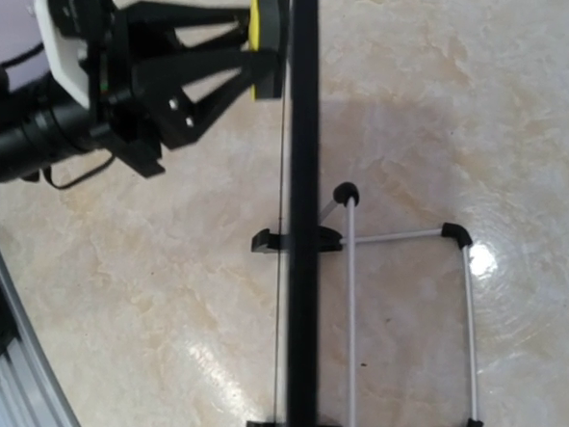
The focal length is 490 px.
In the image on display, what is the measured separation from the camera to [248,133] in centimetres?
46.3

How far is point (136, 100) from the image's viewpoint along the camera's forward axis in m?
0.253

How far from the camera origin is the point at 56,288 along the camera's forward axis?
1.695 feet

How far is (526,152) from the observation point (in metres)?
0.351

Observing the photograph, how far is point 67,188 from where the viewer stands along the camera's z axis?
1.814 feet

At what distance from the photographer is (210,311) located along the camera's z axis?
42.6 cm

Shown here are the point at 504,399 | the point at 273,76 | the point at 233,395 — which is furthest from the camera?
the point at 233,395

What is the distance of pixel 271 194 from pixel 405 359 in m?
0.181

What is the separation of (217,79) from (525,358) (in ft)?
1.264

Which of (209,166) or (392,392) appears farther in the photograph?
(209,166)

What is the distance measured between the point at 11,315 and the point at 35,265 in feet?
0.226

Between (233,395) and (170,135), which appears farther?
(233,395)

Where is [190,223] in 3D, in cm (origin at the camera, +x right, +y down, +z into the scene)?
(-9.0, 0.9, 46.2)

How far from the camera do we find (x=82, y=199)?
1.762ft

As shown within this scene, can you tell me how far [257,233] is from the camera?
1.401ft

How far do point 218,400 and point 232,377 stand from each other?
2.4 cm

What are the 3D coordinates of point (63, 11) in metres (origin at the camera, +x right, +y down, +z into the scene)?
(-0.102, -0.093, 0.206)

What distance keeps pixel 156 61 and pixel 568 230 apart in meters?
0.297

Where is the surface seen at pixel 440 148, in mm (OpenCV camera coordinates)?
(125, -51, 381)

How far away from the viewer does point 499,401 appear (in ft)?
1.022

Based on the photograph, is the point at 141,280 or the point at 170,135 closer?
the point at 170,135

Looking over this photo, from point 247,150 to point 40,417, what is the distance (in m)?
0.361

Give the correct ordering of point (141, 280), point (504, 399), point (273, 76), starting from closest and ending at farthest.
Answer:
point (273, 76)
point (504, 399)
point (141, 280)
